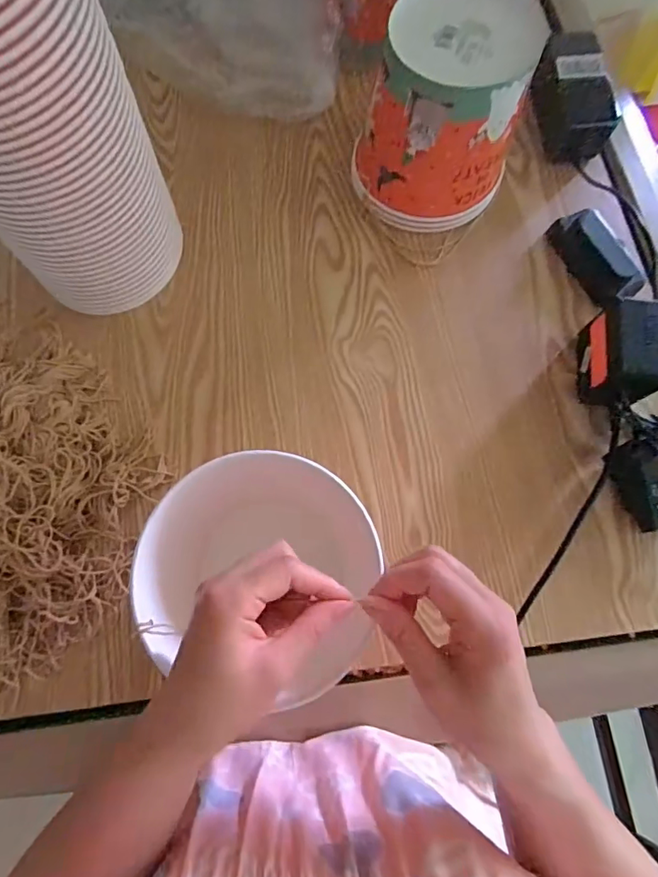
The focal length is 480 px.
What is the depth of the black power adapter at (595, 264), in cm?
49.8
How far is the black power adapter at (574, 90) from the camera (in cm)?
53.6
